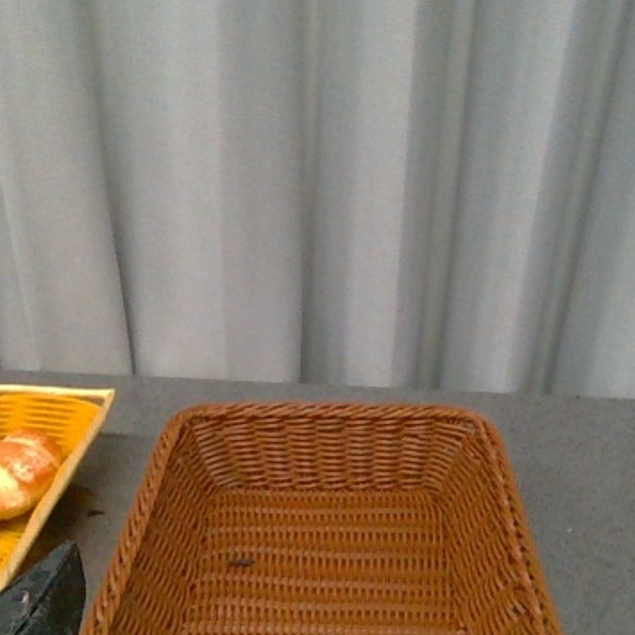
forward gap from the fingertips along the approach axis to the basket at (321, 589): 26.2 centimeters
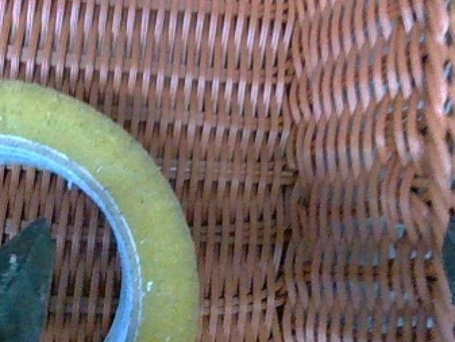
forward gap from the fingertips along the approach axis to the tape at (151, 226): 2.6 centimeters
